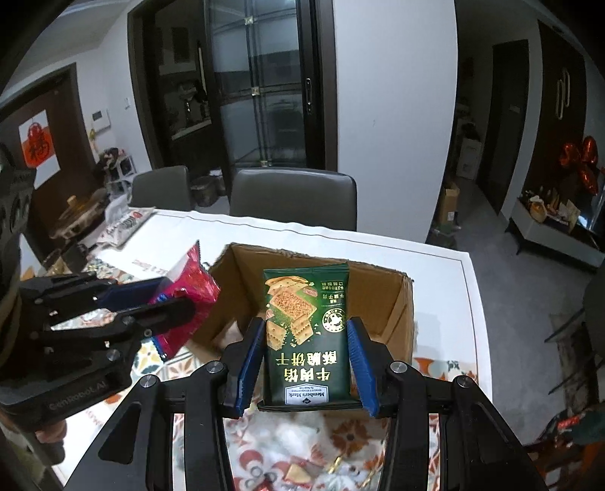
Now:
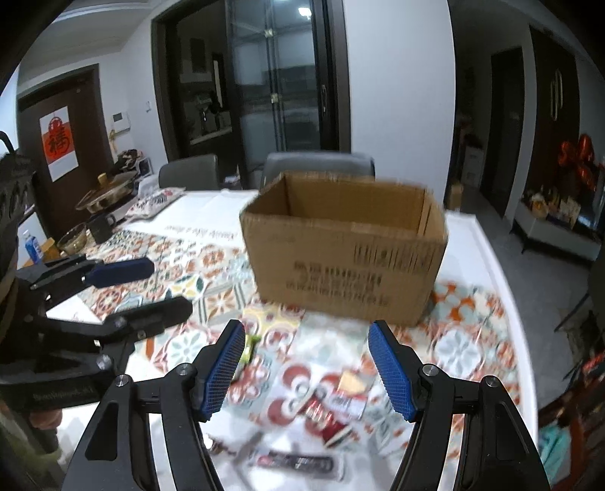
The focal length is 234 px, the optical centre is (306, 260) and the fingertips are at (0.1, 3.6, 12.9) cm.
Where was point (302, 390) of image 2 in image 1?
[256, 472]
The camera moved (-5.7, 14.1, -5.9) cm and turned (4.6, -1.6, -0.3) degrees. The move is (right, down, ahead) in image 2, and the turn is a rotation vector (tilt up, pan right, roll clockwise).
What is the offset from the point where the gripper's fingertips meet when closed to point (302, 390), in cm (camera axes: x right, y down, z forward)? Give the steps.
In image 1: (256, 472)
Lens distortion: too large to triangulate
Estimated depth ≈ 24.1 cm
Right of the camera ≈ -0.4 cm
Down from the camera ≈ 15.2 cm
Offset = (right, down, depth) - fingertips = (-0.4, 15.2, 24.1) - (0.1, 3.6, 12.9) = (-0.5, 11.6, 11.2) cm
Would closing now pinch that exact spot? no
